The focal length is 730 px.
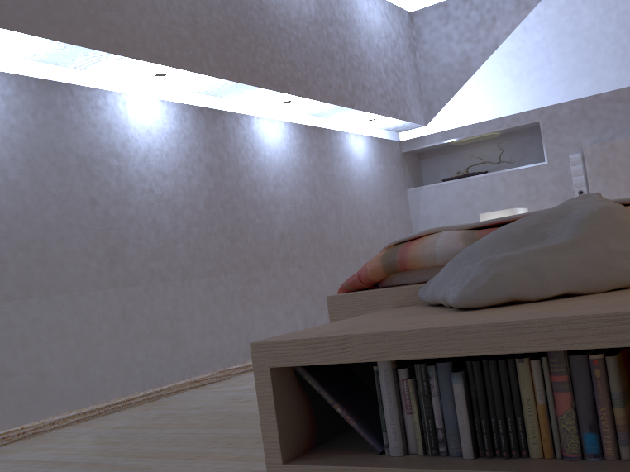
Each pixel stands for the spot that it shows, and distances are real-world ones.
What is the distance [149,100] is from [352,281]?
1.56 meters

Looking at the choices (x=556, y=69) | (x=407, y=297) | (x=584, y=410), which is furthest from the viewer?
(x=556, y=69)

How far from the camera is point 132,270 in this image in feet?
10.0

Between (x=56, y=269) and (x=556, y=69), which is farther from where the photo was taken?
(x=556, y=69)

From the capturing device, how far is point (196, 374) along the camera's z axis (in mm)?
3274

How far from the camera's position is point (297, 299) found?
4.00 meters

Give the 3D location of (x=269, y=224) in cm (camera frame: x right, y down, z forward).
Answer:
(-24, -6, 389)

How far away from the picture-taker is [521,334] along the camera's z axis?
1196 millimetres

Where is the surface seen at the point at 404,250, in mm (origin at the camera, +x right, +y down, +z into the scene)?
(261, 43, 2129)

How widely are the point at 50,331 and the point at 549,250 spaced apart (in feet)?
6.13

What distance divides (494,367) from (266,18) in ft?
9.35

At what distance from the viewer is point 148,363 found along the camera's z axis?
10.0 feet

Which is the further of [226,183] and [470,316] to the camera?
[226,183]

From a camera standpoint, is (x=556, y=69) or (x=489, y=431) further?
(x=556, y=69)

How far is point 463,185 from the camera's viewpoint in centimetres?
511

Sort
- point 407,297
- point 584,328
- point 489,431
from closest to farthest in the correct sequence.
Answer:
1. point 584,328
2. point 489,431
3. point 407,297

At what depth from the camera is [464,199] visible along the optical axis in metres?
5.11

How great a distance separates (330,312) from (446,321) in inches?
32.6

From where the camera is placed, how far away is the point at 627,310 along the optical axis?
3.68 ft

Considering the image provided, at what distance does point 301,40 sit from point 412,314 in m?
2.65

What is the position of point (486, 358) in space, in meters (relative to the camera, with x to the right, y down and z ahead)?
(0.31, 0.22, 1.34)

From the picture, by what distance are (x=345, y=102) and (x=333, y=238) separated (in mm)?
804

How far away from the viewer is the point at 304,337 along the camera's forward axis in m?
1.44
